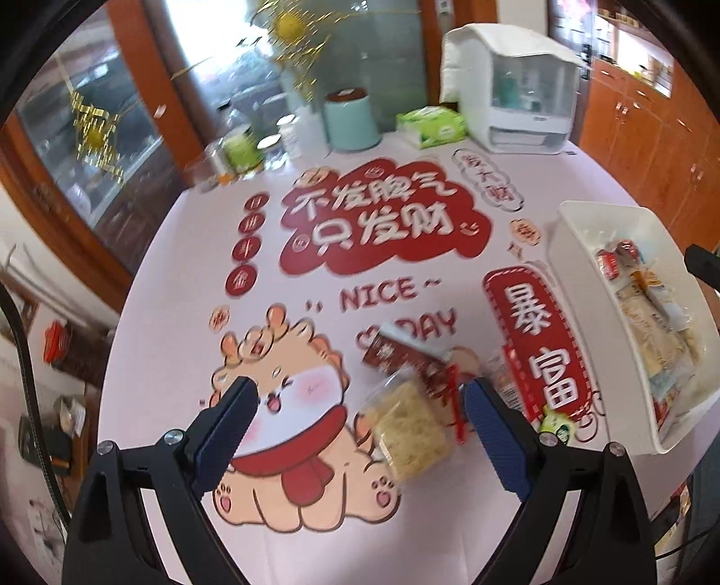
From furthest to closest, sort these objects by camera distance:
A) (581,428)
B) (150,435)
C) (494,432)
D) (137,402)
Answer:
(137,402)
(150,435)
(581,428)
(494,432)

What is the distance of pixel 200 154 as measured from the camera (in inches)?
20.47

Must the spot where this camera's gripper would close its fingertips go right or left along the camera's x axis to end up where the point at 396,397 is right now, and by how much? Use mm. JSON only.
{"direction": "right", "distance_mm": 33}

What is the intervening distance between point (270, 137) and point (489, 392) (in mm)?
646

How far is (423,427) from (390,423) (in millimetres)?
28

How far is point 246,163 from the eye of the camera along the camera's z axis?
20.38 inches

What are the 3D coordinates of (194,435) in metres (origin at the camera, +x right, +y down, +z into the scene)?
(-0.051, 0.041, 0.068)

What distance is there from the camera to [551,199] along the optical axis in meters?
0.373

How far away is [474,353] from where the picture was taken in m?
0.265

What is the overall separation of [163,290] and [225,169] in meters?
0.310

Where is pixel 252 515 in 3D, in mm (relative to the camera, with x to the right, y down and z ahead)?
(-107, 212, 204)

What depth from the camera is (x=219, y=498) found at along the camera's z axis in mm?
215

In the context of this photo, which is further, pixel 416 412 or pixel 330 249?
pixel 330 249

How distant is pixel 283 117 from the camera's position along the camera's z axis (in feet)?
1.644

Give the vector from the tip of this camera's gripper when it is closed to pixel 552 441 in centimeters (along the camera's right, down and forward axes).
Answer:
(6.0, 0.7, -6.8)

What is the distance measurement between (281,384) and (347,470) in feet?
0.376

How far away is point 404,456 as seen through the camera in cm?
19.8

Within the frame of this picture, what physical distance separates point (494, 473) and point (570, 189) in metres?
0.512

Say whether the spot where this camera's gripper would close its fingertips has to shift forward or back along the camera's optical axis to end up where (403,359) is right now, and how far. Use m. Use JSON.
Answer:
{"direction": "forward", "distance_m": 0.131}

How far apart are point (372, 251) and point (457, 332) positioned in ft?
0.505

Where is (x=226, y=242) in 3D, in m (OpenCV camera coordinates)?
(-0.225, -0.107, 0.429)

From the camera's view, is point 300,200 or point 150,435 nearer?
point 150,435

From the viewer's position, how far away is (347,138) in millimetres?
498

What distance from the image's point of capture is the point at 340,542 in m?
0.184

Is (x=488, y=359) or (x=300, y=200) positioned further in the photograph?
(x=300, y=200)

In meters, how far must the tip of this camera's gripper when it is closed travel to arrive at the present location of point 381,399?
0.114

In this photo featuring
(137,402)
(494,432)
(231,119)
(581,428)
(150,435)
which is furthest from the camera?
(231,119)
